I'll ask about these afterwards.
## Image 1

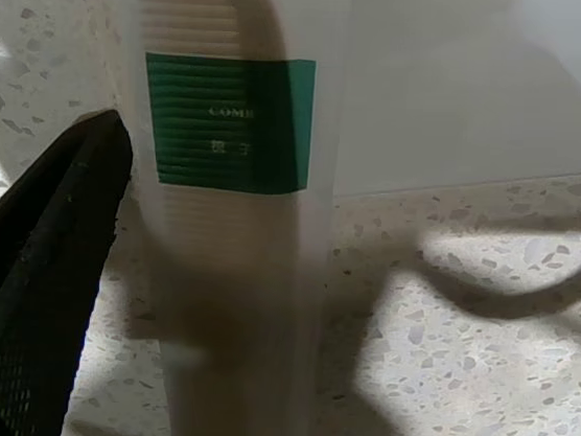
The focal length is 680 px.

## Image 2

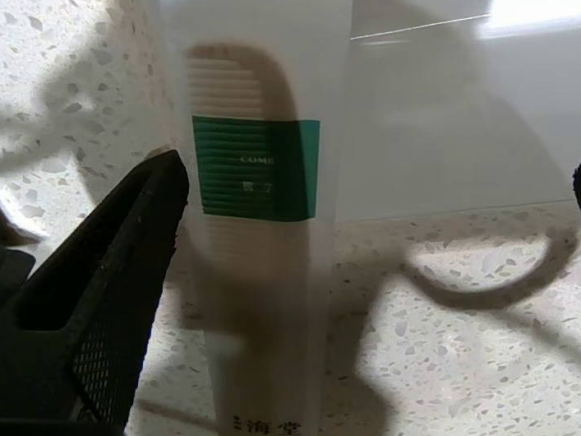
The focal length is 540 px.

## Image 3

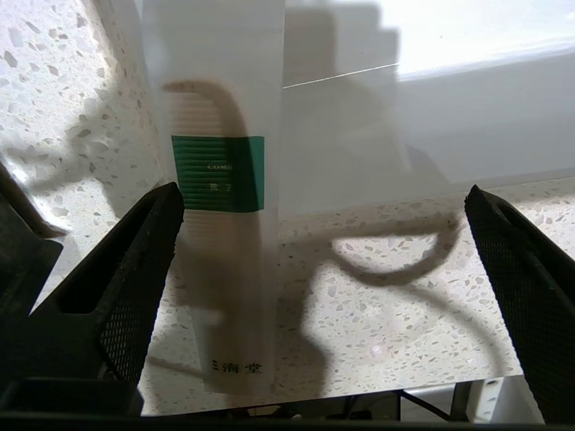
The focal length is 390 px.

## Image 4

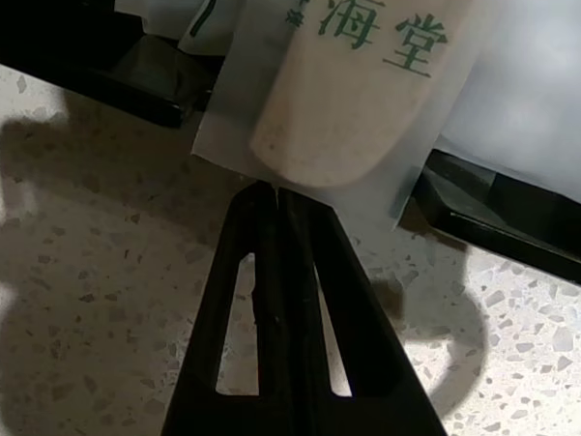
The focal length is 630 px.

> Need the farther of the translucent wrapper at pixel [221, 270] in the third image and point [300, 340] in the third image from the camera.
point [300, 340] in the third image
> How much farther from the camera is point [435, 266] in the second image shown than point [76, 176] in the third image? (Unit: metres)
0.022 m
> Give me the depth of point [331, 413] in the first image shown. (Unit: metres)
0.193 m
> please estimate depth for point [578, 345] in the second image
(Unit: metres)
0.177 m
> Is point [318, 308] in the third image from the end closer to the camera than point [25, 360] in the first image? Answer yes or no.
no
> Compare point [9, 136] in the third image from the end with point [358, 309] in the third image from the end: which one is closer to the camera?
point [9, 136] in the third image from the end
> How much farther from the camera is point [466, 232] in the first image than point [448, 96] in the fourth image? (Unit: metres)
0.037 m
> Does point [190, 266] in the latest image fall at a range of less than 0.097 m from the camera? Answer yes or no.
no
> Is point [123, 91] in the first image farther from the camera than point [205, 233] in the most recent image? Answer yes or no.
no
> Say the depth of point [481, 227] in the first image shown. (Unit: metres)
0.148 m
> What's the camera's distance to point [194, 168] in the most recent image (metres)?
0.150 m
